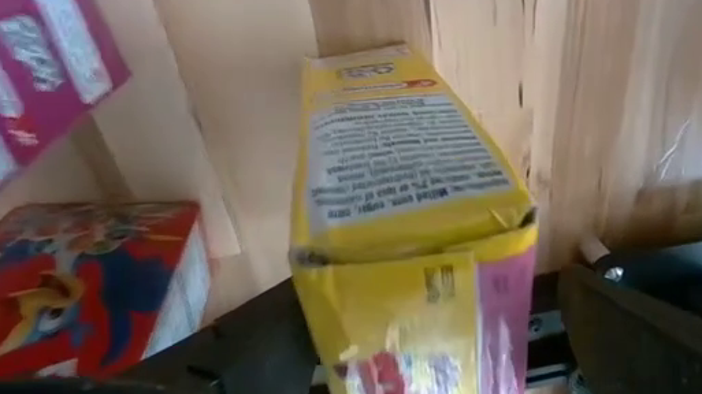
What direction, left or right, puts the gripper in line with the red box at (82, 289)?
Left

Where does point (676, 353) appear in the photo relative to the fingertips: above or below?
Below

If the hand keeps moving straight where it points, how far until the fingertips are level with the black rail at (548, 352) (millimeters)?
Around 119 mm

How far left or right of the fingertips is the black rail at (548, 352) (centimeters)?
Right by 7.4 cm

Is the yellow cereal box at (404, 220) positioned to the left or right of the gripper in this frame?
Left

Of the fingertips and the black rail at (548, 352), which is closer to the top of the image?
The fingertips

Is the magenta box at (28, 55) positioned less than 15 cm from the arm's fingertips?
Yes

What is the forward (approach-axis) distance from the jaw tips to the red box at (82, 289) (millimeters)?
Around 28 mm

